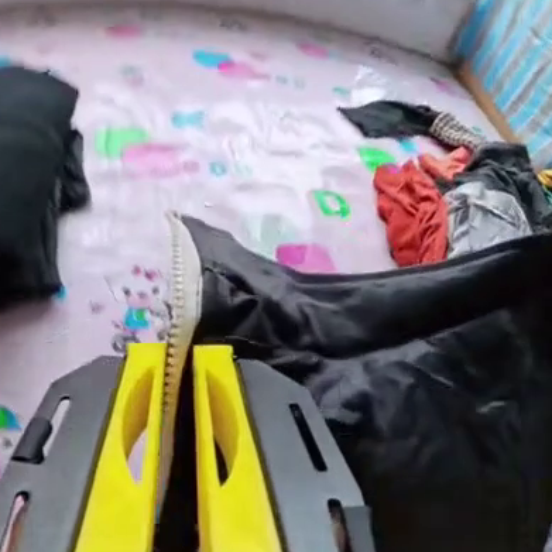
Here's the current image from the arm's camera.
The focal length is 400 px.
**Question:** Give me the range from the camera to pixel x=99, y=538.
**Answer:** 5.5 cm.

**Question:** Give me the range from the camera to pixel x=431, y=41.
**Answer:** 190.1 cm.

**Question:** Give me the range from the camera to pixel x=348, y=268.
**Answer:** 88.0 cm.

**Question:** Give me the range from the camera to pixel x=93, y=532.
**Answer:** 5.6 cm.

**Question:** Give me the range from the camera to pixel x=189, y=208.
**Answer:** 80.4 cm.

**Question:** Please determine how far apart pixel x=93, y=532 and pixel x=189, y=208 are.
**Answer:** 78.4 cm.

